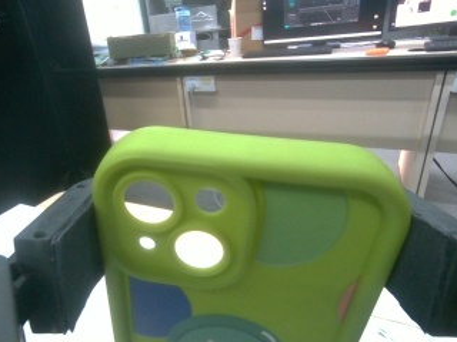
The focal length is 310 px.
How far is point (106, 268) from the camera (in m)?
0.089
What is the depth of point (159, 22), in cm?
317.3
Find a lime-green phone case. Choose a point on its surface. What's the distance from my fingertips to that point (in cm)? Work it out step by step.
Where the fingertips would meet: pixel (228, 189), depth ≈ 11.2 cm
Lime-green phone case: pixel (252, 264), depth ≈ 8.3 cm
Forward = object depth - fingertip depth = 8.3 - 11.2 = -2.9 cm
Right of the fingertips ≈ 0.4 cm
Down from the fingertips ≈ 1.8 cm
Distance = √(forward² + right² + down²) = √((-2.9)² + 0.4² + 1.8²) = 3.4 cm
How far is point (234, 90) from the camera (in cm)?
160.6
